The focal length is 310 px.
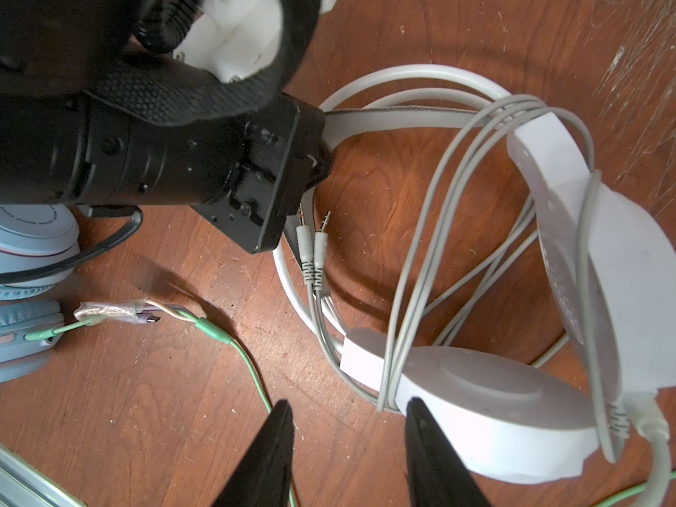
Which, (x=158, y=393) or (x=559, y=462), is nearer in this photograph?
(x=559, y=462)

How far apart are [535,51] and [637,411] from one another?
20.5cm

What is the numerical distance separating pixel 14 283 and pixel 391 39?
1.026 ft

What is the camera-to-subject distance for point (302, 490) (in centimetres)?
26.6

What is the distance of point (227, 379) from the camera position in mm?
272

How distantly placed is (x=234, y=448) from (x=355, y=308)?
0.518 ft

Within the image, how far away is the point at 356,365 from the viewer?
18.4cm

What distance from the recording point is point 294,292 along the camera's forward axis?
224 mm

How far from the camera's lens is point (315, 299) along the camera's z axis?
19.7cm

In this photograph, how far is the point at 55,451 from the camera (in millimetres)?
317

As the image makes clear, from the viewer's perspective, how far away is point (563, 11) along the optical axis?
0.644 ft

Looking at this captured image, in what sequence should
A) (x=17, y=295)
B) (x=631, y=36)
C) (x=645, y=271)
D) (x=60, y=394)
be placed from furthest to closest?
(x=60, y=394), (x=17, y=295), (x=631, y=36), (x=645, y=271)

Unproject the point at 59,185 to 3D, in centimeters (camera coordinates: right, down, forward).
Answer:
(-8.1, -1.9, 9.3)

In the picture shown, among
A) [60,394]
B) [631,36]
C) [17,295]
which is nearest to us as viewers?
[631,36]

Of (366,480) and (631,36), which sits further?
(366,480)

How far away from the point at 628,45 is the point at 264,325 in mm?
317

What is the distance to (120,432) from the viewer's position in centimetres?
29.9

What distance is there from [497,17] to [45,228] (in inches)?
14.23

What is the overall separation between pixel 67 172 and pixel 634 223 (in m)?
0.200

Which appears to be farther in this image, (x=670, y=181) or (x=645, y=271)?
(x=670, y=181)

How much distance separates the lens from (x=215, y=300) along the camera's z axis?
267mm

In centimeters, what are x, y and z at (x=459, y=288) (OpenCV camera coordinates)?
(8.9, 2.3, 22.5)

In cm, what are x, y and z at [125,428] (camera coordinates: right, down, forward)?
(-19.4, 15.0, 29.8)
